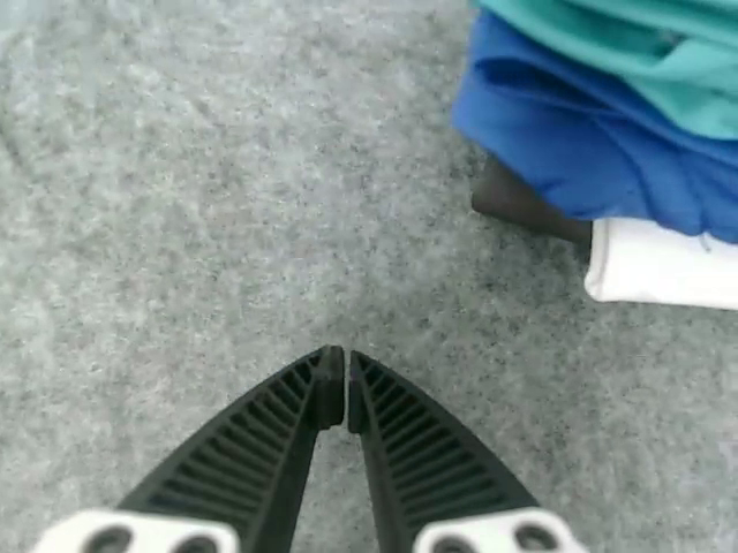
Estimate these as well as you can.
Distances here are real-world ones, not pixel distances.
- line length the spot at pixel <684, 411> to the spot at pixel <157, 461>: 14 centimetres
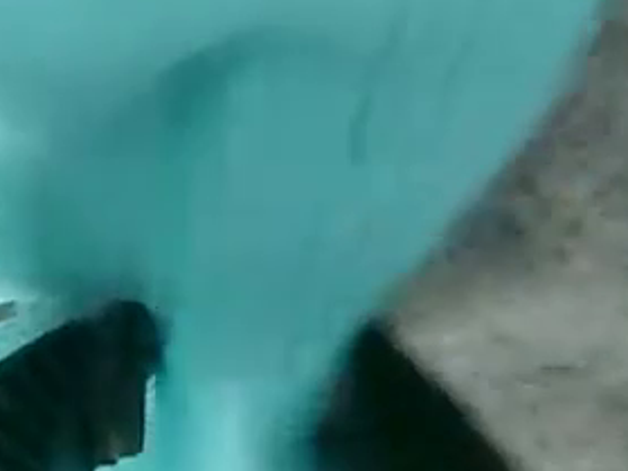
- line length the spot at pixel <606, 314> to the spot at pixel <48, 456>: 6 centimetres
